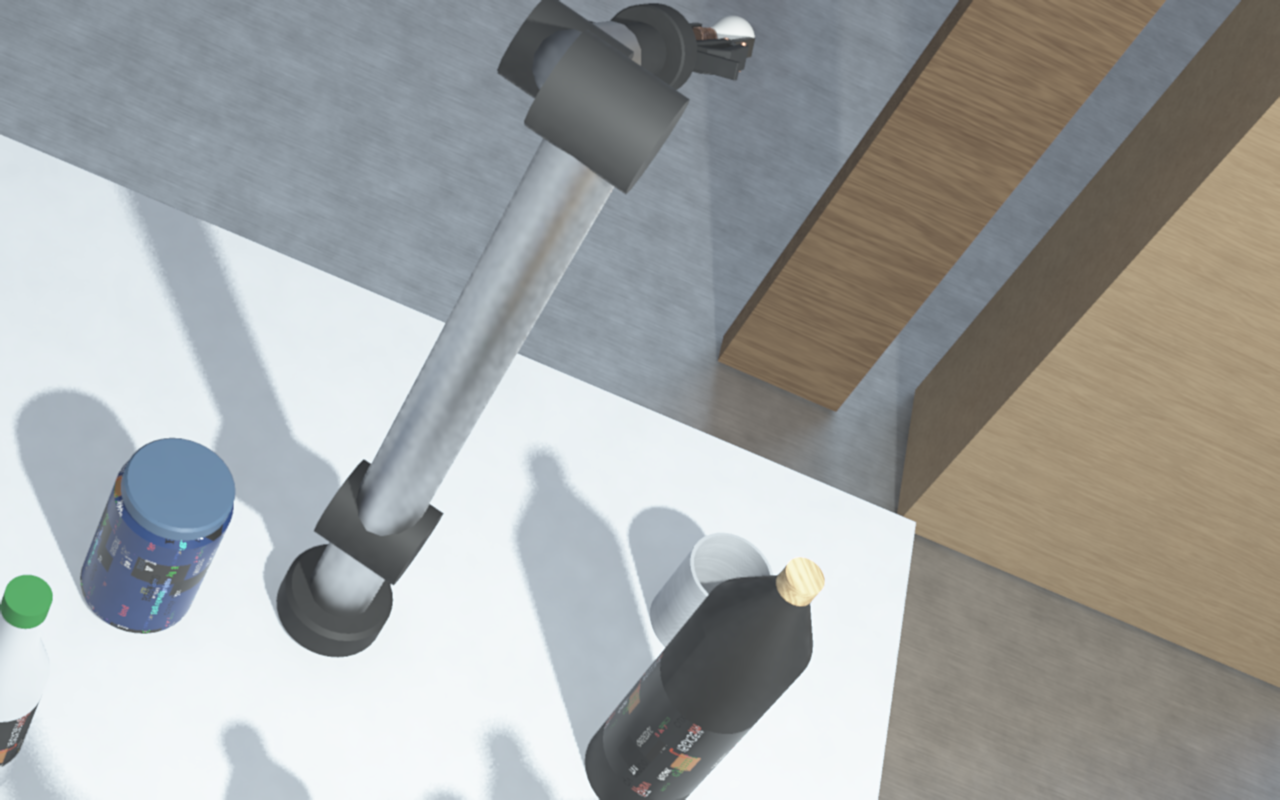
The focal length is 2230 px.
Please tell me the depth of the point at x=359, y=547 as seen from the camera. (Unit: m) 1.63 m
Please tell me the depth of the jar located at x=158, y=535 as seen from the camera. (Unit: m) 1.57 m
Please tell me the depth of the bottle located at x=707, y=687 as seen from the camera. (Unit: m) 1.60 m
Please tell me the depth of the point at x=609, y=735 as seen from the camera. (Unit: m) 1.72 m
